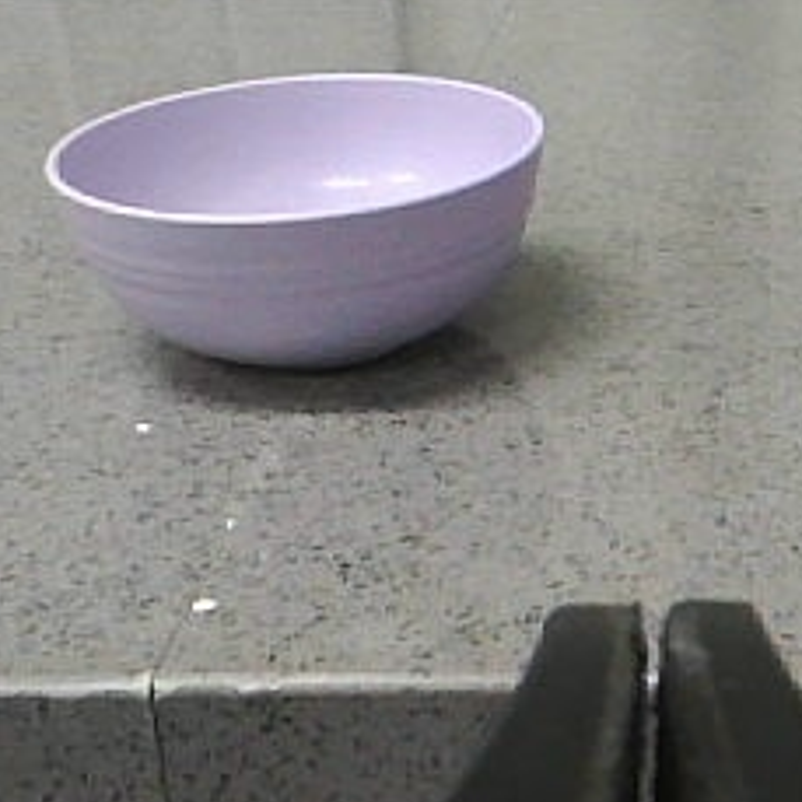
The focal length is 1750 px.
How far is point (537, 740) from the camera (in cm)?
9.6
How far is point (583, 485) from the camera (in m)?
0.411
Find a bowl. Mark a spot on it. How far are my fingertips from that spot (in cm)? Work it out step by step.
Where the fingertips would meet: at (657, 741), depth ≈ 12.0 cm
Bowl: at (313, 222), depth ≈ 41.8 cm
Forward = object depth − fingertip depth = 41.8 − 12.0 = 29.8 cm
Right of the fingertips ≈ -8.2 cm
Down from the fingertips ≈ -5.0 cm
Total distance = √(forward² + right² + down²) = √(29.8² + (-8.2)² + (-5.0)²) = 31.3 cm
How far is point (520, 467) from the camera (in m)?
0.421
